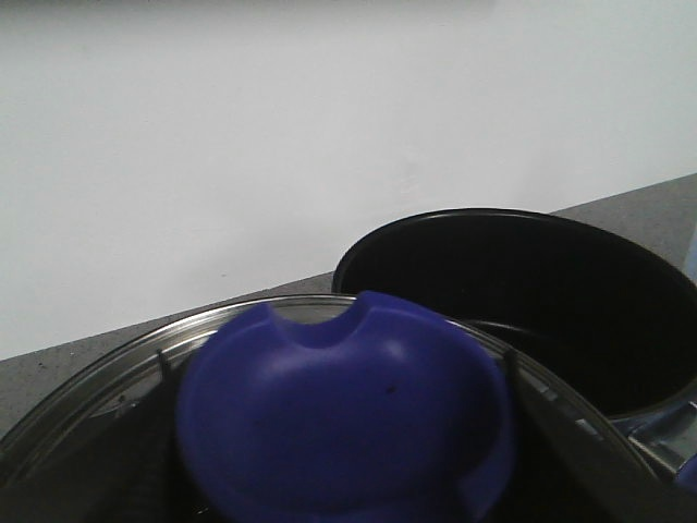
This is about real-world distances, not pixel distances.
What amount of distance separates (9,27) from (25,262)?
167 millimetres

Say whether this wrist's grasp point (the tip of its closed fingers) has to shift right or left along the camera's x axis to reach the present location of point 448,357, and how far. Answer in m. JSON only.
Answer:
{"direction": "right", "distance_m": 0.021}

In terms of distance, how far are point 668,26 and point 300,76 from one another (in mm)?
424

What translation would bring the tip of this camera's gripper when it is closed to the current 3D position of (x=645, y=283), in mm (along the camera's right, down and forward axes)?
(159, -9, 175)

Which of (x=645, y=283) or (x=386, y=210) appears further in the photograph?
(x=386, y=210)

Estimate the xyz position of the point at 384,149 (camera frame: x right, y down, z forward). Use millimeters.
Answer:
(33, -84, 499)

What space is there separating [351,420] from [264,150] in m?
0.369

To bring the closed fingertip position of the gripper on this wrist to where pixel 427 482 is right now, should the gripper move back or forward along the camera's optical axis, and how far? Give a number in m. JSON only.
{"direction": "back", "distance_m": 0.020}

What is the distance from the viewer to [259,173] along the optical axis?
17.99 inches

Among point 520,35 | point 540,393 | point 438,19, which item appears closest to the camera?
point 540,393

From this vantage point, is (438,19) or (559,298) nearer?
(559,298)

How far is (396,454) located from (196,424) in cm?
3.7

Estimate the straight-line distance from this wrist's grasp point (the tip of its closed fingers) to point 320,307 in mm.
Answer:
76

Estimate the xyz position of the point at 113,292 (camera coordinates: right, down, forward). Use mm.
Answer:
(-195, 43, 447)

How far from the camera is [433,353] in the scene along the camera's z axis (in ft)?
0.371

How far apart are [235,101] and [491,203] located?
0.985ft

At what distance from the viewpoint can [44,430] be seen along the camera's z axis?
14.8 centimetres

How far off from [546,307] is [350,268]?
14.0 centimetres

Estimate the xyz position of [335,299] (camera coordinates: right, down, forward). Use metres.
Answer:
(-0.005, 0.021, 0.193)

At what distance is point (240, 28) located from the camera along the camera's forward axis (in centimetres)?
40.4

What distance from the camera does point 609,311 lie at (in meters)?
0.316

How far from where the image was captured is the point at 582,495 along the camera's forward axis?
3.18 inches

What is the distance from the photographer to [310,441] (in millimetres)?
101

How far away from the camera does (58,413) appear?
15.2 cm

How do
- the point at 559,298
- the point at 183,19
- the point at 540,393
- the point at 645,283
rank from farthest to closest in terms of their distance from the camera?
the point at 183,19, the point at 559,298, the point at 645,283, the point at 540,393

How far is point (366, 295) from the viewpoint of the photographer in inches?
4.86
